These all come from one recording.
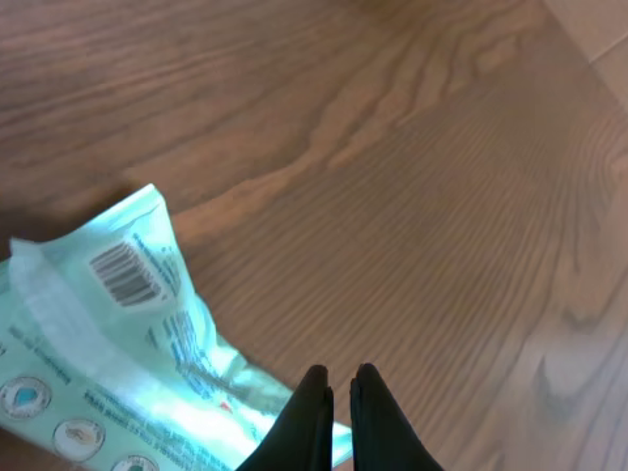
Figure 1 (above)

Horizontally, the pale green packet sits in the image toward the left.
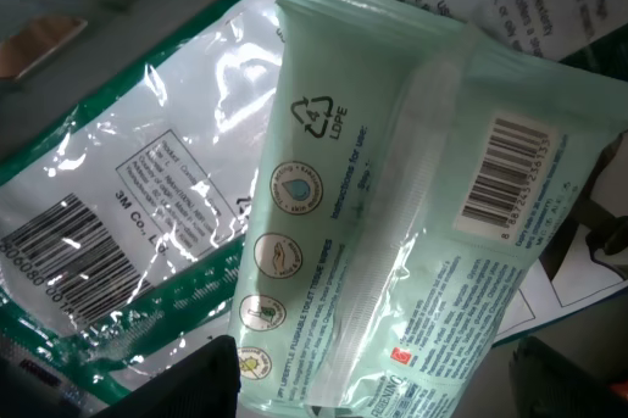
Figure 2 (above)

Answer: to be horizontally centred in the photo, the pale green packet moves left.
